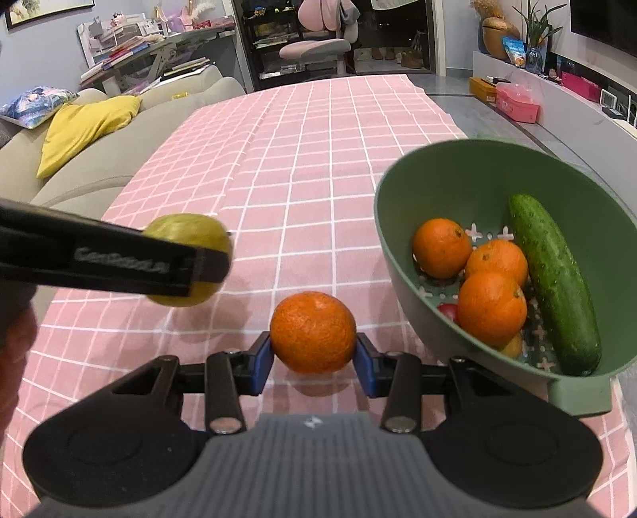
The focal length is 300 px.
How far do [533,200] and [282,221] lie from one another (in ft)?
0.749

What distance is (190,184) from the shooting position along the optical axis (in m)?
0.388

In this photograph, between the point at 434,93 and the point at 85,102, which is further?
the point at 434,93

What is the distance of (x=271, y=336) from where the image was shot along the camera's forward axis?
13.3 centimetres

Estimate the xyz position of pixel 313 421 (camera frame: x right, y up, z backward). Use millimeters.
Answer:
(0, -32, -57)

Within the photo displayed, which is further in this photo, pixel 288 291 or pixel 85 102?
pixel 85 102

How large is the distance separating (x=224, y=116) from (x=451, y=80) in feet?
7.582

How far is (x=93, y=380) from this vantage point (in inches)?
7.67

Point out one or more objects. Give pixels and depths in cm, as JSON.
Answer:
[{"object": "single orange", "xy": [313, 333], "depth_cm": 12.4}, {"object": "yellow cushion", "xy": [80, 127], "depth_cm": 77.6}, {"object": "grey sofa", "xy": [104, 171], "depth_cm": 56.5}]

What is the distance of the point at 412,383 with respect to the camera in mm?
76

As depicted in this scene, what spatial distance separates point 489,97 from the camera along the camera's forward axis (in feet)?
4.952

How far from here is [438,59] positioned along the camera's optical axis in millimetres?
2018

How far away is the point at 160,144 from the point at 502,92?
6.109 ft

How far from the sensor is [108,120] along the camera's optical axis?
30.85 inches

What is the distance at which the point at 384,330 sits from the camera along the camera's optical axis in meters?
0.194

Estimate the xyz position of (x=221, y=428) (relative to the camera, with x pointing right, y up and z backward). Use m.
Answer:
(-0.020, -0.034, -0.055)

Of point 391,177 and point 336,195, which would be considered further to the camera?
point 336,195

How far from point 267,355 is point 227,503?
3.46 inches
